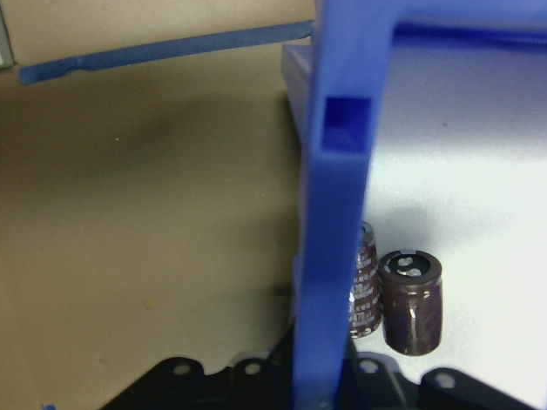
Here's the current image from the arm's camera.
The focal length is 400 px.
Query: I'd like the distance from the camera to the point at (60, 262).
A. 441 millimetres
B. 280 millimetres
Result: B
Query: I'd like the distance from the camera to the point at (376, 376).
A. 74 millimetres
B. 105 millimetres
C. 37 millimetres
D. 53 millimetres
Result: B
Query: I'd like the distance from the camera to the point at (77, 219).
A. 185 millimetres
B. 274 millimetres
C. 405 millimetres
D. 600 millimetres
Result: B
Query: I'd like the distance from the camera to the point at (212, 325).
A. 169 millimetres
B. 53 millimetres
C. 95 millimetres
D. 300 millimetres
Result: D
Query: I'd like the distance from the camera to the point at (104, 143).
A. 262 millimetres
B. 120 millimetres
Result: A
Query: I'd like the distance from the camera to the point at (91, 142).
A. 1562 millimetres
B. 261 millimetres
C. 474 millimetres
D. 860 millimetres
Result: B
